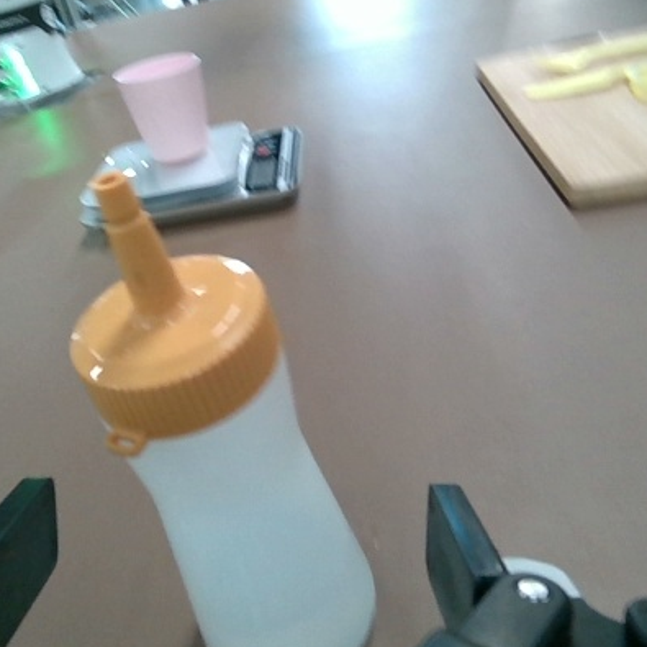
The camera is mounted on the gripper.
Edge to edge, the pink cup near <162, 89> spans 0.066 m.
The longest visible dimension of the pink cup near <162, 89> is 0.104 m.
